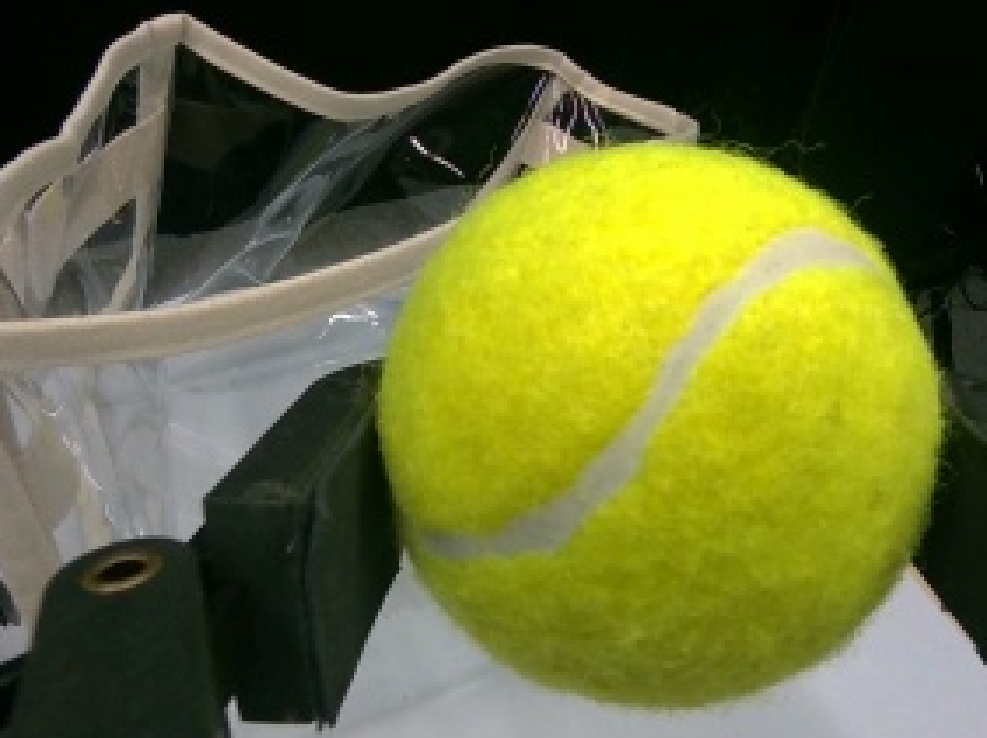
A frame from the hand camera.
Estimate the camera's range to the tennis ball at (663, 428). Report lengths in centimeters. That's 6.6 cm.
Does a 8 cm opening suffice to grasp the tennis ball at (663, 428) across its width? Yes
